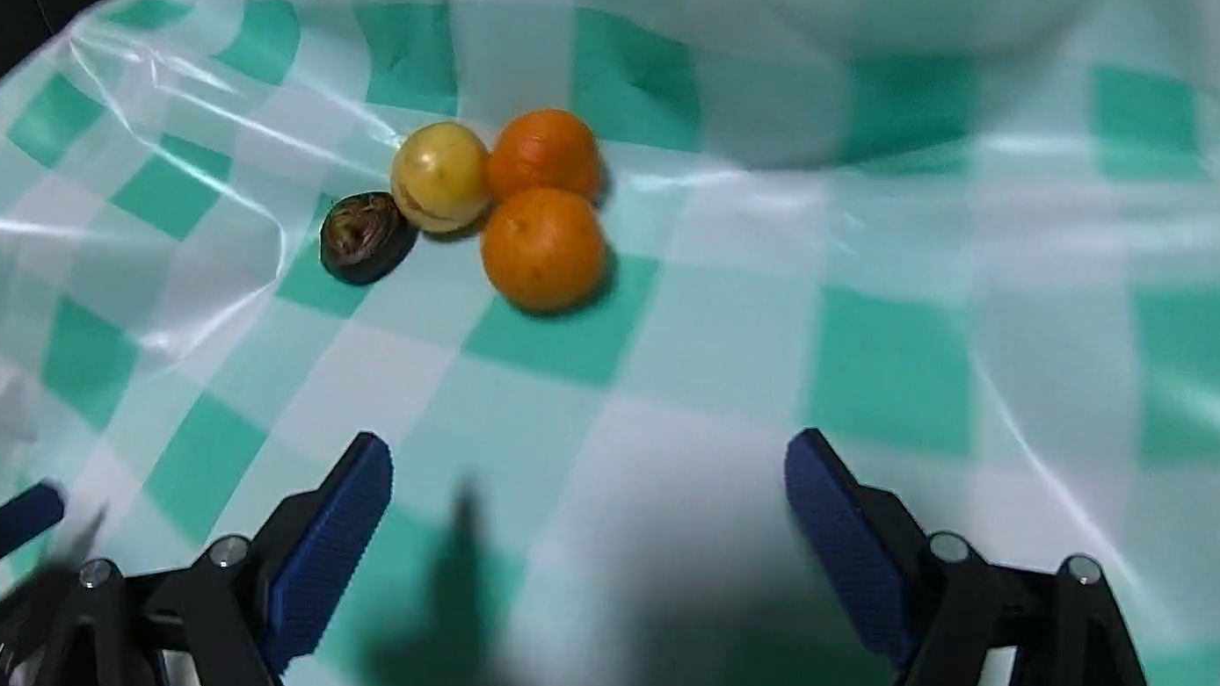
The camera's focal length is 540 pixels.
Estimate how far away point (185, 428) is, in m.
0.174
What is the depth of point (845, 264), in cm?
17.2
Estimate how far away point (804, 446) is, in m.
0.103
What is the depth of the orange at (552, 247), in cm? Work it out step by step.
Actual size ≈ 4.0 cm
Opposite edges: (483, 265), (602, 235)
Size in the image = sqrt((602 - 483)^2 + (265 - 235)^2) = 123 px
Distance = focal length * actual size / size in the image = 540 * 4.0 / 123 = 17.6 cm
